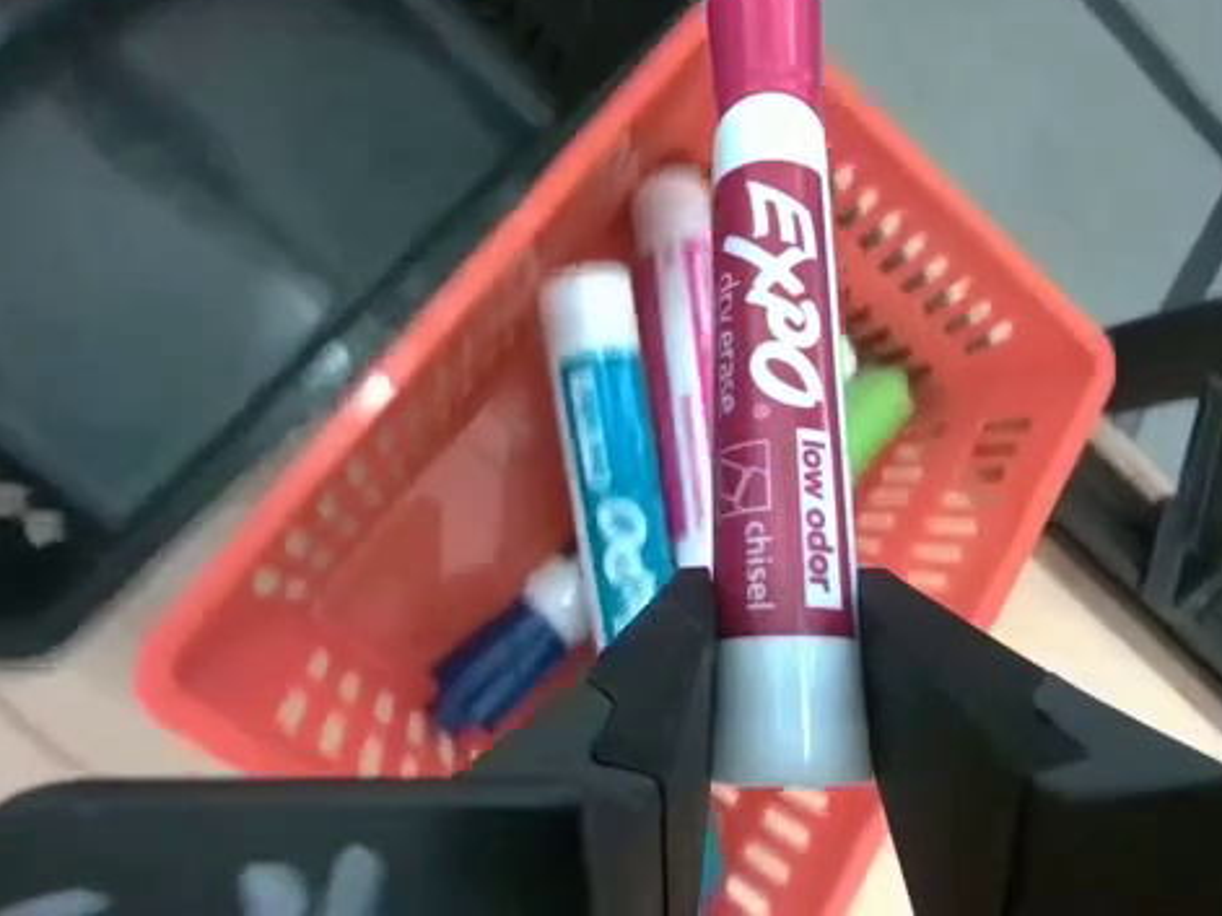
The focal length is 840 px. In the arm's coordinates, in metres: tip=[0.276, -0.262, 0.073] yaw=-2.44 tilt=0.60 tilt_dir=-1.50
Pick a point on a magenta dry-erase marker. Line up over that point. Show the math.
Magenta dry-erase marker: pixel (761, 372)
Where the gripper would land: (784, 594)
Error right in the image: about -0.006 m
Error up in the image: about 0.027 m
Image right, in the arm's axes = (cos(yaw), sin(yaw)) = (cos(-2.44), sin(-2.44)) = (-0.764, -0.645)
Image up, in the arm's axes = (-sin(yaw), cos(yaw)) = (0.645, -0.764)
Move = error right * image right + error up * image up = -0.006 * (-0.764, -0.645) + 0.027 * (0.645, -0.764) = (0.022, -0.017) m
Goal = tip + move = (0.276, -0.262) + (0.022, -0.017) = (0.298, -0.279) m
Distance to move = sqrt(0.022^2 + (-0.017)^2) = 0.028 m
Lined up before moving (within 0.02 m)? 0.028 >= 0.02, so no
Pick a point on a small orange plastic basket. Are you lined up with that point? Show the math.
Small orange plastic basket: pixel (1010, 320)
Where the gripper would land: (784, 594)
Error right in the image: about 0.077 m
Error up in the image: about 0.055 m
Image right, in the arm's axes = (cos(yaw), sin(yaw)) = (cos(-2.44), sin(-2.44)) = (-0.764, -0.645)
Image up, in the arm's axes = (-sin(yaw), cos(yaw)) = (0.645, -0.764)
Move = error right * image right + error up * image up = 0.077 * (-0.764, -0.645) + 0.055 * (0.645, -0.764) = (-0.023, -0.092) m
Goal = tip + move = (0.276, -0.262) + (-0.023, -0.092) = (0.253, -0.354) m
Distance to move = sqrt((-0.023)^2 + (-0.092)^2) = 0.095 m
Lined up (within 0.02 m)? 0.095 >= 0.02, so no
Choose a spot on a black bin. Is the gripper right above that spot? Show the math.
Black bin: pixel (131, 216)
Where the gripper would land: (784, 594)
Error right in the image: about -0.095 m
Error up in the image: about 0.069 m
Image right, in the arm's axes = (cos(yaw), sin(yaw)) = (cos(-2.44), sin(-2.44)) = (-0.764, -0.645)
Image up, in the arm's axes = (-sin(yaw), cos(yaw)) = (0.645, -0.764)
Move = error right * image right + error up * image up = -0.095 * (-0.764, -0.645) + 0.069 * (0.645, -0.764) = (0.117, 0.009) m
Goal = tip + move = (0.276, -0.262) + (0.117, 0.009) = (0.393, -0.253) m
Distance to move = sqrt(0.117^2 + 0.009^2) = 0.117 m
Lined up (within 0.02 m)? 0.117 >= 0.02, so no
